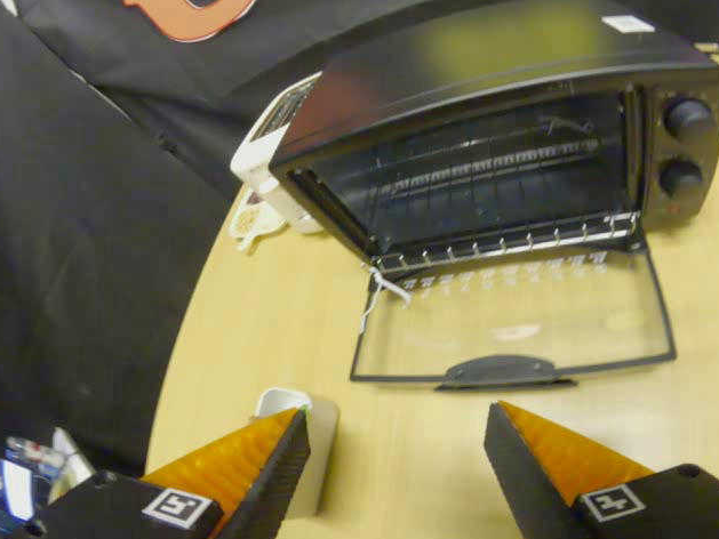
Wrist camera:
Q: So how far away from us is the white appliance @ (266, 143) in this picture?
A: 39.1 cm
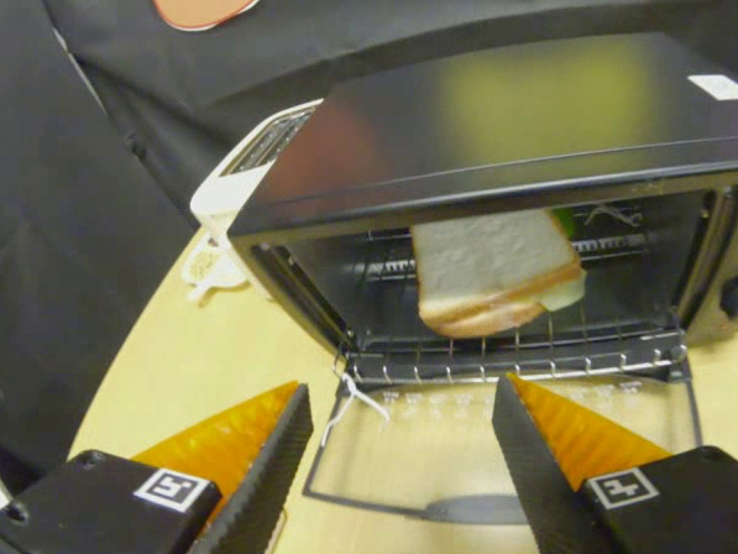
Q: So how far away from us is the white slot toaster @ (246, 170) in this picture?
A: 32.8 cm
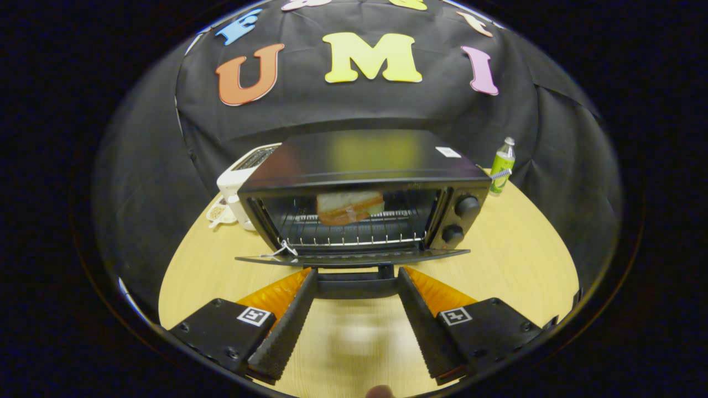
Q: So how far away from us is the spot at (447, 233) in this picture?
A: 20.9 cm
